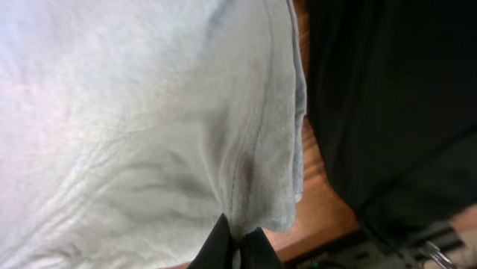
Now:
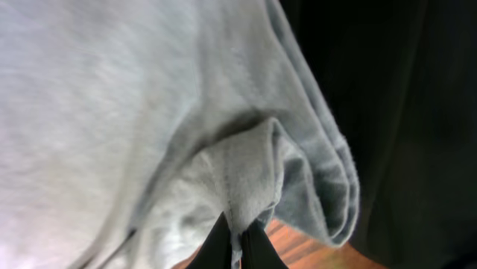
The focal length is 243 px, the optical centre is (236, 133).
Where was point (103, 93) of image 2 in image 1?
[246, 69]
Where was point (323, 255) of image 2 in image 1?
[308, 184]
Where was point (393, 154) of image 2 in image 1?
[350, 126]
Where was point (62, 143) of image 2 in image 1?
[217, 84]
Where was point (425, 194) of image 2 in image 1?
[362, 153]
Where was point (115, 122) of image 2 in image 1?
[244, 81]
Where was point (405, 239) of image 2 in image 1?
[351, 180]
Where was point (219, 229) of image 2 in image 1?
on the gripper
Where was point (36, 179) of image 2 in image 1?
[194, 98]
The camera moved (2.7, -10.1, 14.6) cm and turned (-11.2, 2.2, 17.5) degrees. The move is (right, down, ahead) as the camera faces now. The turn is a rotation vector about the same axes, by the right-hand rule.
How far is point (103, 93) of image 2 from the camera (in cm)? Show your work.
Match in image 1: (246, 69)
Lens distortion: small
Corrected for the turn = (246, 69) rotated by (11.2, -2.2, -17.5) degrees = (208, 17)
Shift in x = 208 - 103 = 105 px
Pixels from centre = 208 - 236 = -28 px
Depth = (focal length · move right - pixels from centre · move ahead) / shift = (243 · 2.7 - (-28) · 14.6) / 105 = (656.1 - (-408.8)) / 105 = 1064.9 / 105 = 10.1 cm
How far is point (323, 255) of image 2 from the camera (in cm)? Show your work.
Match in image 1: (308, 184)
Lens distortion: small
Corrected for the turn = (308, 184) rotated by (11.2, -2.2, -17.5) degrees = (302, 114)
Shift in y = 114 - 255 = -141 px
Pixels from centre = 114 - 133 = -19 px
Depth = (focal length · move down - pixels from centre · move ahead) / shift = (243 · (-10.1) - (-19) · 14.6) / (-141) = (-2454.3 - (-277.4)) / (-141) = -2176.9 / (-141) = 15.4 cm
